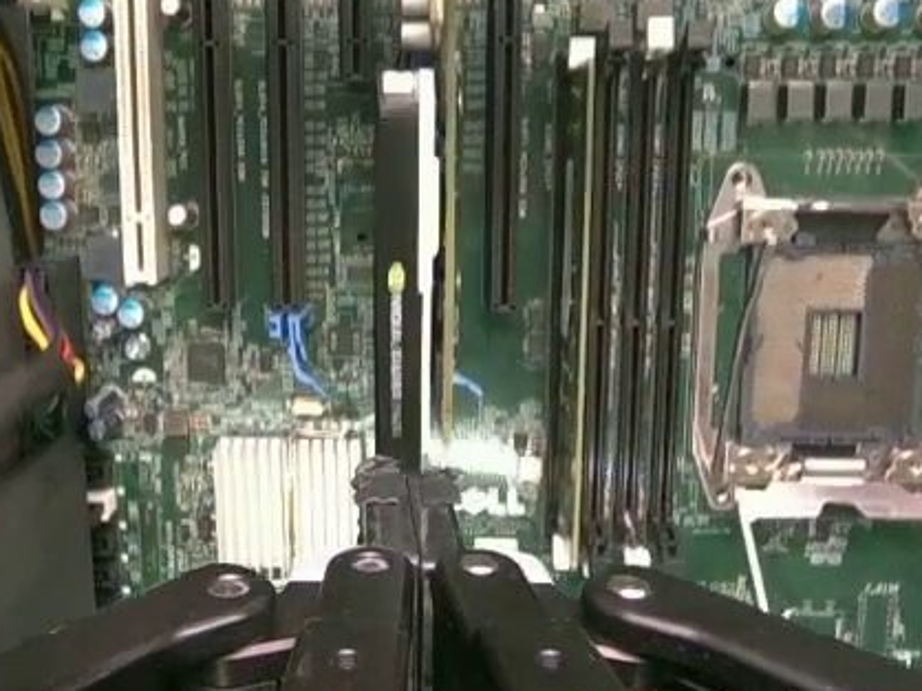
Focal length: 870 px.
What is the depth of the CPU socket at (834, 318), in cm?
25.2
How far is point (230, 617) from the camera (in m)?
0.095
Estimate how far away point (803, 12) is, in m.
0.237
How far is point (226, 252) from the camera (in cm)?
25.4
